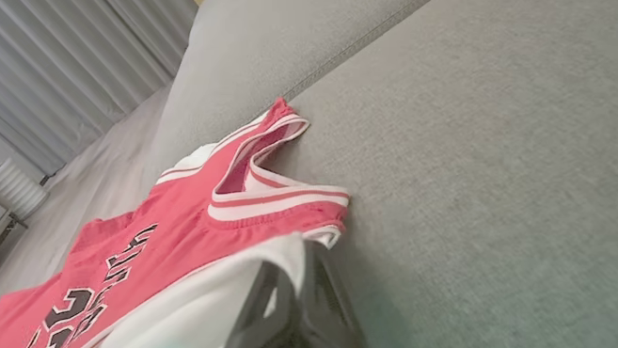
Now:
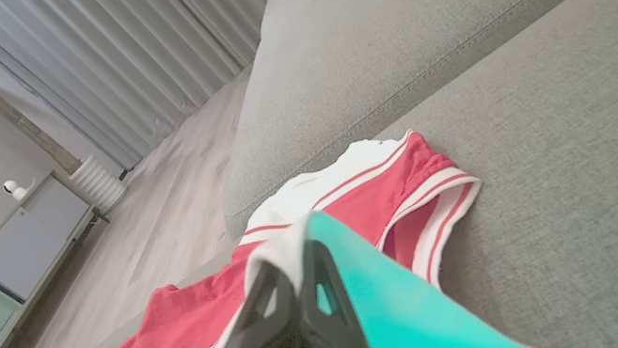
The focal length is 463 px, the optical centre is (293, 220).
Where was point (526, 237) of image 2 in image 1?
[336, 160]
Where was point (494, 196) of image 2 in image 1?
[325, 139]
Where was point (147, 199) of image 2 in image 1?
[69, 204]
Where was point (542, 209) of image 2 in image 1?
[349, 143]
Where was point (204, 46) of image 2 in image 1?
[134, 53]
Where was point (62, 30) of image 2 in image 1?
out of view
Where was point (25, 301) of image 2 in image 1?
out of view
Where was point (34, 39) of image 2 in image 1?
out of view
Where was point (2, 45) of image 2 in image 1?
out of view
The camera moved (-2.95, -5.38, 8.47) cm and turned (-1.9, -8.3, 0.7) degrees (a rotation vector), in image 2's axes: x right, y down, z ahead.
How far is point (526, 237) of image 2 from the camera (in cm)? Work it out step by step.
In image 1: (336, 160)
Lens distortion: small
With the camera's turn undone = (336, 160) rotated by (1.9, 8.3, -0.7) degrees = (405, 142)
Shift in x = 405 - 526 = -121 px
Pixels from centre = 405 - 293 = 112 px
Depth = (focal length * move right - pixels from centre * move ahead) / shift = (463 * (-2.95) - 112 * 8.47) / (-121) = (-1365.85 - 948.64) / (-121) = -2314.49 / (-121) = 19.1 cm
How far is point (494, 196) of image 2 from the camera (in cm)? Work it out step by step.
In image 1: (325, 139)
Lens distortion: small
With the camera's turn undone = (325, 139) rotated by (1.9, 8.3, -0.7) degrees = (393, 120)
Shift in x = 393 - 494 = -101 px
Pixels from centre = 393 - 293 = 100 px
Depth = (focal length * move right - pixels from centre * move ahead) / shift = (463 * (-2.95) - 100 * 8.47) / (-101) = (-1365.85 - 847) / (-101) = -2212.85 / (-101) = 21.9 cm
